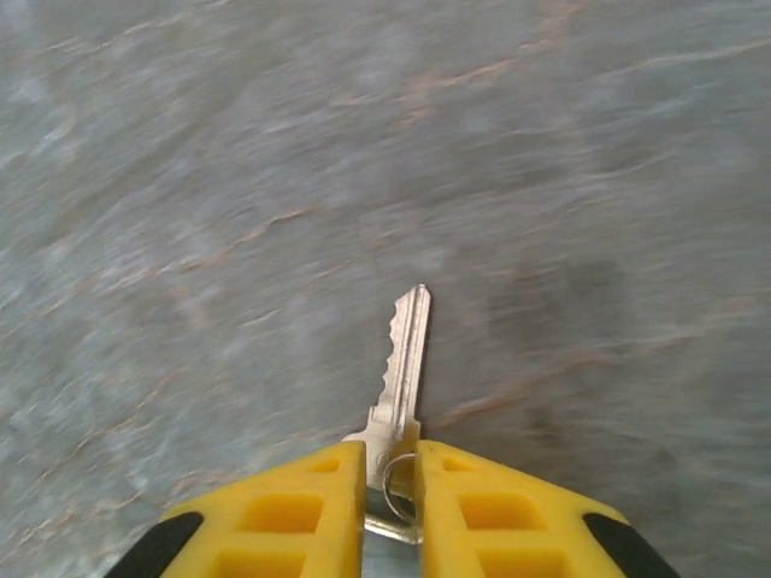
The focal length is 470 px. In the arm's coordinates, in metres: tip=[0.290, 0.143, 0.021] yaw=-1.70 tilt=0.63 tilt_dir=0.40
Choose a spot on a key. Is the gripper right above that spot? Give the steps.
Key: at (404, 361)
Where the gripper would land: (403, 453)
Offset right in the picture: about 0.000 m
Offset up in the picture: about 0.019 m
Picture right, in the arm's axes = (cos(yaw), sin(yaw)) = (cos(-1.70), sin(-1.70)) = (-0.129, -0.992)
Picture up, in the arm's axes = (-sin(yaw), cos(yaw)) = (0.992, -0.129)
Move = offset right * picture right + offset up * picture up = 0.000 * (-0.129, -0.992) + 0.019 * (0.992, -0.129) = (0.019, -0.002) m
Target = tip + move = (0.290, 0.143) + (0.019, -0.002) = (0.309, 0.141) m
Length of the move = sqrt(0.019^2 + (-0.002)^2) = 0.019 m
Lined up (within 0.02 m)? 0.019 < 0.02, so yes
